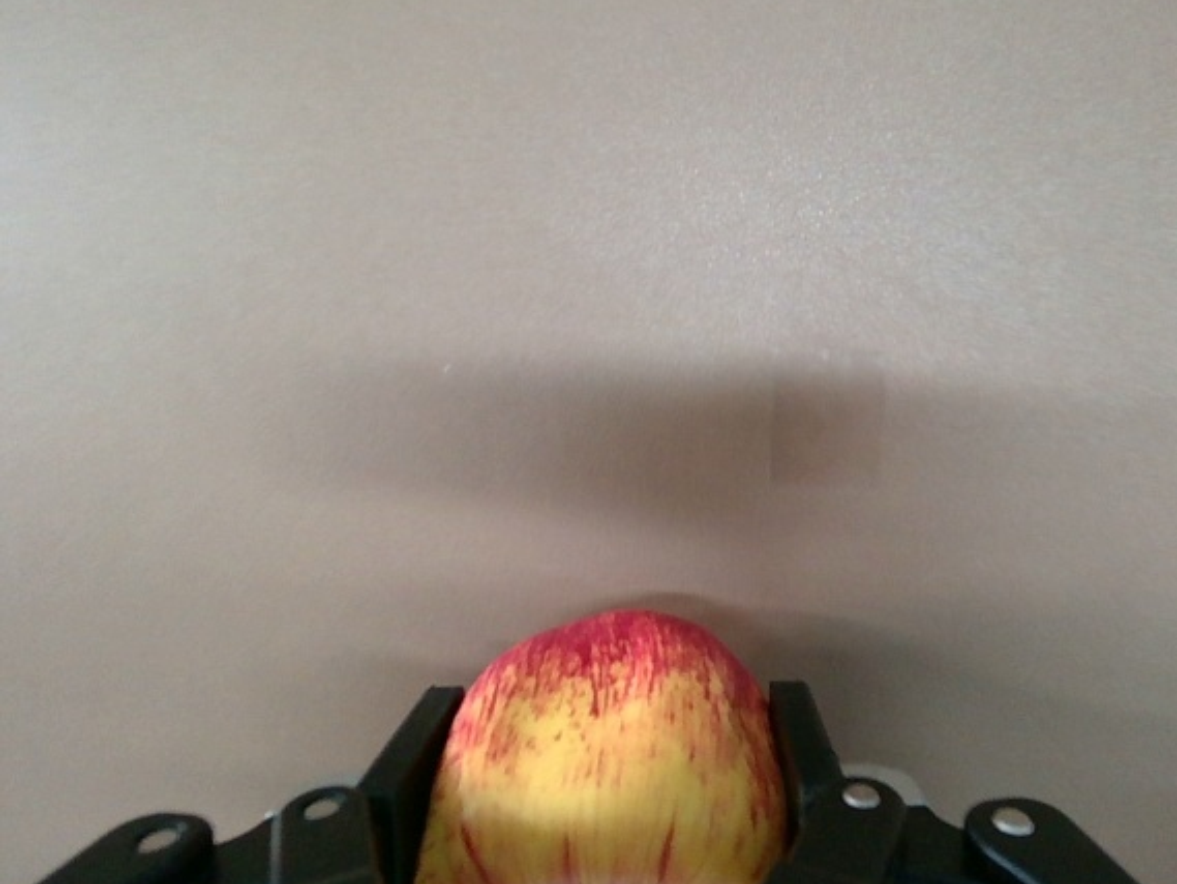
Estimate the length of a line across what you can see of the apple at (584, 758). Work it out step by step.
True size ≈ 5.3 cm
Opposite edges: (443, 758), (774, 758)
Size in pixels = 774 − 443 = 331 px
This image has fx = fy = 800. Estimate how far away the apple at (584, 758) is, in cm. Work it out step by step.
Distance = focal length × true size ÷ size in pixels = 800 × 5.3 ÷ 331 = 12.8 cm
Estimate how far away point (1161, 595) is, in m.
0.165
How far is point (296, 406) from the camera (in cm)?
18.3
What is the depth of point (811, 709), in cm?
14.4
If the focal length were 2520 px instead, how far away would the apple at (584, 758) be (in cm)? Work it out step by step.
Distance = focal length × true size ÷ size in pixels = 2520 × 5.3 ÷ 331 = 40.4 cm
